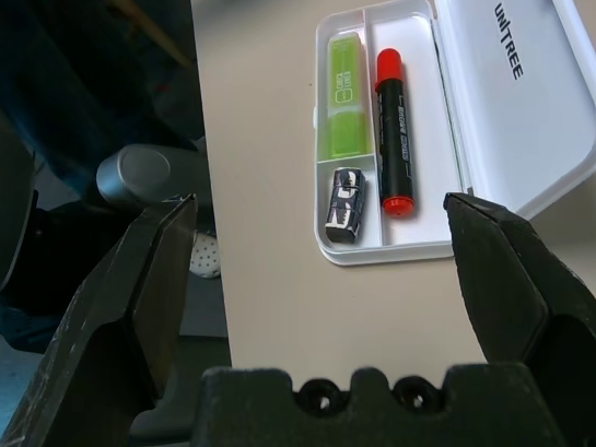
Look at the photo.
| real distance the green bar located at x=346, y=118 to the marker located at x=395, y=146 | 40 mm |
